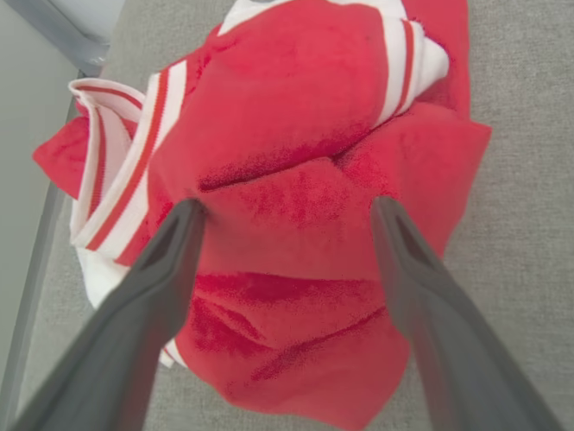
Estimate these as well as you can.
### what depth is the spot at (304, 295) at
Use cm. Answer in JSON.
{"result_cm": 15.4}

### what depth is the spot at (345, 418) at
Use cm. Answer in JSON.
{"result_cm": 15.8}

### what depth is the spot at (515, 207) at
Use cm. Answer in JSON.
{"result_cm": 16.8}

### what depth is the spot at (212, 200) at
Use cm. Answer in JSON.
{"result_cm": 11.8}

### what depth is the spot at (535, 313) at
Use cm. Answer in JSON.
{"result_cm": 15.6}

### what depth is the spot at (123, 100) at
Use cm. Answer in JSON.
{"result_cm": 18.2}

